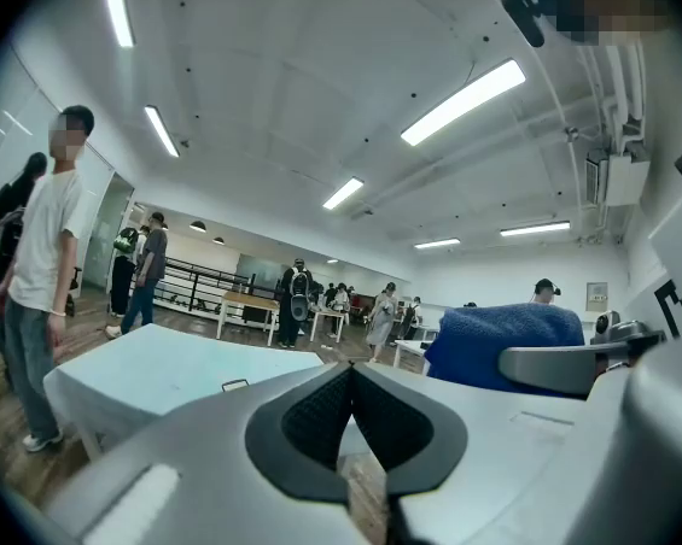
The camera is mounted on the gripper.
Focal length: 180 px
Operator: how far apart the spot at pixel (315, 214) and the cloth at (503, 344)
Robot: around 5.08 metres
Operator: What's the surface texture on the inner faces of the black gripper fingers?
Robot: Textured, with a fine grid-like pattern
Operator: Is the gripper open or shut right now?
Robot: Partly open, tips together
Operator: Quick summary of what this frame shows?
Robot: A wide-angle gripper view of a bright white room with tables, a blue towel-like item on the right, and several people standing or walking around.
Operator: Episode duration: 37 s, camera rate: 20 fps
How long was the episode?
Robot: 37 s
